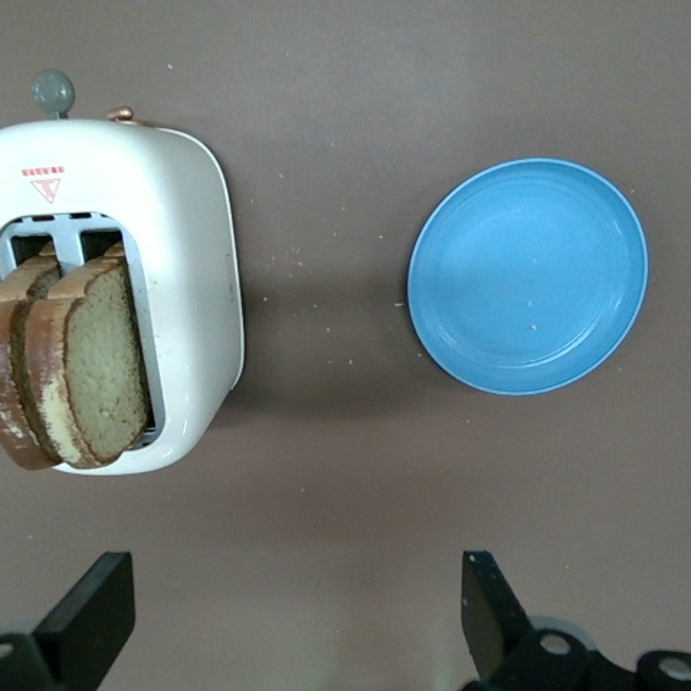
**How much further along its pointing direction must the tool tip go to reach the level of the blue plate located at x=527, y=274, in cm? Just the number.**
32.4

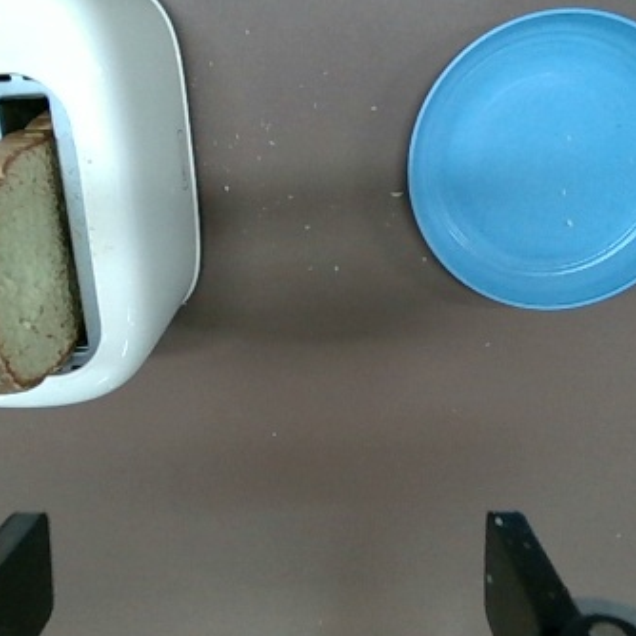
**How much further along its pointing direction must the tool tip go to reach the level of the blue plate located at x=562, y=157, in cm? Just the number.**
34.3

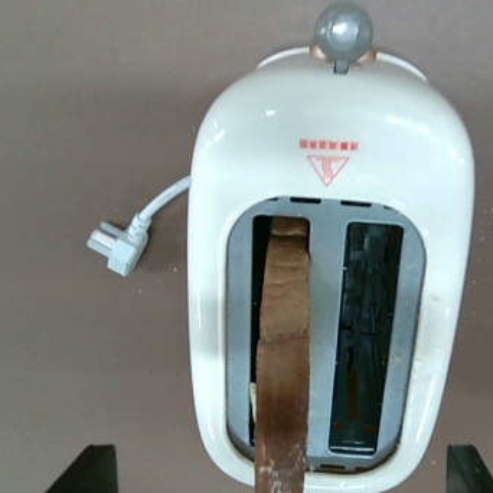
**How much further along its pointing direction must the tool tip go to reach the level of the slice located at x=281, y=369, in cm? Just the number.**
3.4

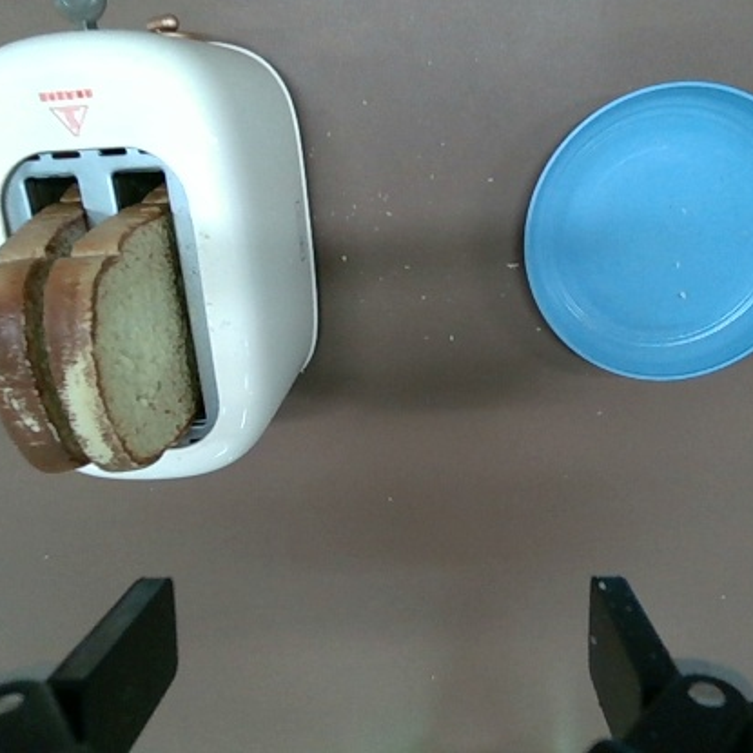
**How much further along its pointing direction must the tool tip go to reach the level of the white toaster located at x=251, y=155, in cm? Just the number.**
19.4

